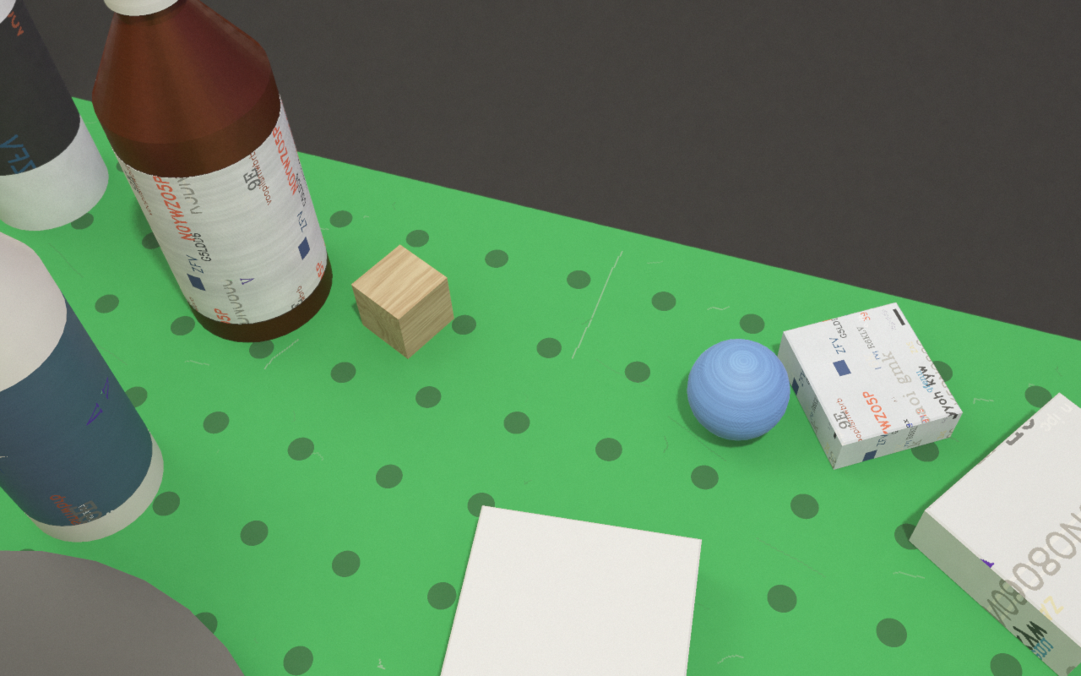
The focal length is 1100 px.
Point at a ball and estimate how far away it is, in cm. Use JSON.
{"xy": [738, 389], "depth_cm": 44.4}
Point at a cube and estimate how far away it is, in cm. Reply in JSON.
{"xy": [404, 301], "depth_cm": 48.9}
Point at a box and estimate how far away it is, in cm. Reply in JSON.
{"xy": [867, 385], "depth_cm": 46.4}
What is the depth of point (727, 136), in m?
1.472
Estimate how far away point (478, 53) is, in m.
1.590
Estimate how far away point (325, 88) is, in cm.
156.0
